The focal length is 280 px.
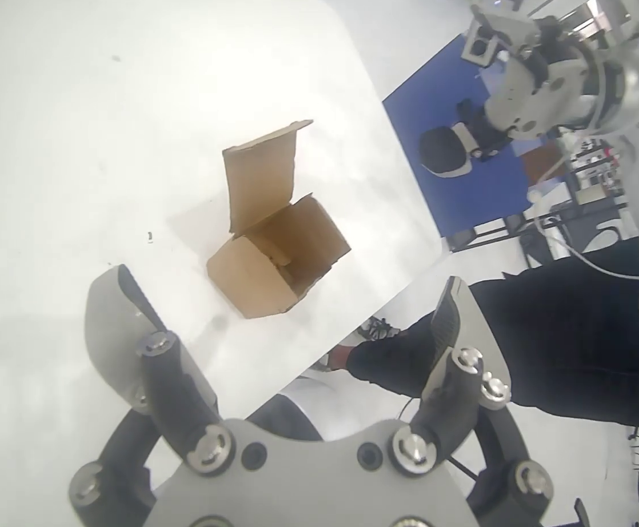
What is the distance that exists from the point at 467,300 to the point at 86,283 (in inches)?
11.41

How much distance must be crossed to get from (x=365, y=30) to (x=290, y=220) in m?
2.439

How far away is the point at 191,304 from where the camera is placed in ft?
0.904

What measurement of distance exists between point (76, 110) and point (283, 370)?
1.135 ft

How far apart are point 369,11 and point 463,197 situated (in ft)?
7.735

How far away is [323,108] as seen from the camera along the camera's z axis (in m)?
0.466

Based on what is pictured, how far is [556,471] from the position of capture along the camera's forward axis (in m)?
2.131

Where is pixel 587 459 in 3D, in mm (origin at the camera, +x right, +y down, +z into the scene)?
(2752, 2010, 2513)

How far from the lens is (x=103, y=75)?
27.2 cm

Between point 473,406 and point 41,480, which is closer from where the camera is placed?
point 473,406

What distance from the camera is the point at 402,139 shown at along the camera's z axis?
0.707m

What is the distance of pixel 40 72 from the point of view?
0.778ft

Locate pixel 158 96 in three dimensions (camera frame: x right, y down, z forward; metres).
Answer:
(-0.185, -0.191, 0.303)

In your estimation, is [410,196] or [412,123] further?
[412,123]

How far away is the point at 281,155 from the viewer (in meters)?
0.218

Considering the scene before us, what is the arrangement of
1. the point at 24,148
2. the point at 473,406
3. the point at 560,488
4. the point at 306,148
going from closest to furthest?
the point at 473,406
the point at 24,148
the point at 306,148
the point at 560,488

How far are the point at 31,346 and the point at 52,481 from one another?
0.344 ft

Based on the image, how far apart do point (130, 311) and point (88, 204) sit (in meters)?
0.242

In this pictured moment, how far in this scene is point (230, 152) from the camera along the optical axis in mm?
172

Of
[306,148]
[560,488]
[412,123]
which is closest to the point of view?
[306,148]

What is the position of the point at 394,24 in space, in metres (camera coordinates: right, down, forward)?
(0.650, -2.064, 2.287)

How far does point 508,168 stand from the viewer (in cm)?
56.9

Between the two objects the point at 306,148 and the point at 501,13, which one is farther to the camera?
the point at 306,148
